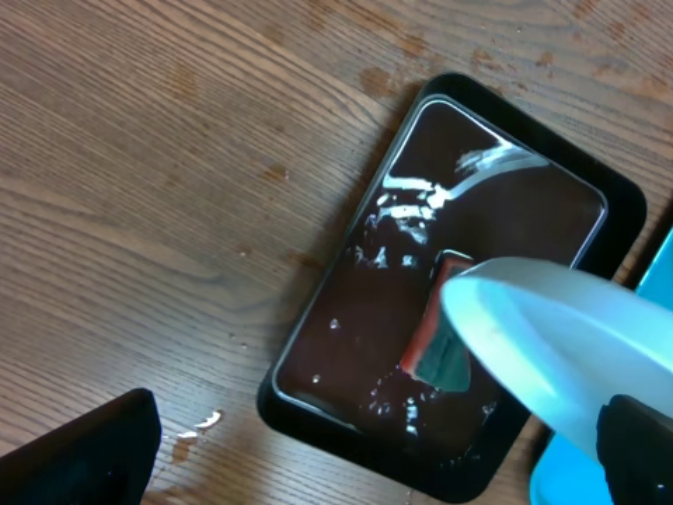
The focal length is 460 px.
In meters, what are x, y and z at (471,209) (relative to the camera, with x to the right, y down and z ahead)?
(0.102, -0.032, 0.335)

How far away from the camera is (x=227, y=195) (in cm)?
33.2

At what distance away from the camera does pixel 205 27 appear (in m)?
0.314

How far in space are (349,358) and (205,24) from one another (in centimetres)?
25.6

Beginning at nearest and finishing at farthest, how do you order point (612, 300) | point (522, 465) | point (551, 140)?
1. point (612, 300)
2. point (551, 140)
3. point (522, 465)

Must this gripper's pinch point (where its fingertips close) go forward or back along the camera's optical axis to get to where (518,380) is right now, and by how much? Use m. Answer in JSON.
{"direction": "forward", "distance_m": 0.138}

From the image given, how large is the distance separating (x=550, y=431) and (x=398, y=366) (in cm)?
14.7

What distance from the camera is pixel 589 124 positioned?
1.088 feet

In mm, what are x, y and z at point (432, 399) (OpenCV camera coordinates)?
(77, 117, 357)

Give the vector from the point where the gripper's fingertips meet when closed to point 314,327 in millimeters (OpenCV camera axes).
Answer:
(-24, 22, 250)

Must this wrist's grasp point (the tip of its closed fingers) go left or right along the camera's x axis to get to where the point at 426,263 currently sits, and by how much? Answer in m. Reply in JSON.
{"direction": "right", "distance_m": 0.061}

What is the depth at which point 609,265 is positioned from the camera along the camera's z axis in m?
0.321

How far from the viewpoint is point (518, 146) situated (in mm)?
328

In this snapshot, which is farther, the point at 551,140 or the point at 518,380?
the point at 551,140

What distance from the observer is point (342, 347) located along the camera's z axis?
0.348 metres

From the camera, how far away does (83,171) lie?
32.6cm

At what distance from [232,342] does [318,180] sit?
137 mm

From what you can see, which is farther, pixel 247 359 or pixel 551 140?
pixel 247 359

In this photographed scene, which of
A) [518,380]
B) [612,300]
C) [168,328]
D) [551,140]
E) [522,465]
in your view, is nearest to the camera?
[612,300]

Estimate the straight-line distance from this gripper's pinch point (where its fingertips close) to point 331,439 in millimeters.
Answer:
274

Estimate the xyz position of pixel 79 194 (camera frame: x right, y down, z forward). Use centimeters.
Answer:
(-17.5, -4.0, 32.8)

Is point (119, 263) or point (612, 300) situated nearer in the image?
point (612, 300)

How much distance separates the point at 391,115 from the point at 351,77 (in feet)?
0.127

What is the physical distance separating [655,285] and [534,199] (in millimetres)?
131

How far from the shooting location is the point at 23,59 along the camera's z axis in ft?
1.032

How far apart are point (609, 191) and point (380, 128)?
0.594ft

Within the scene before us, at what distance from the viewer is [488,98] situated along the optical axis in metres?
0.305
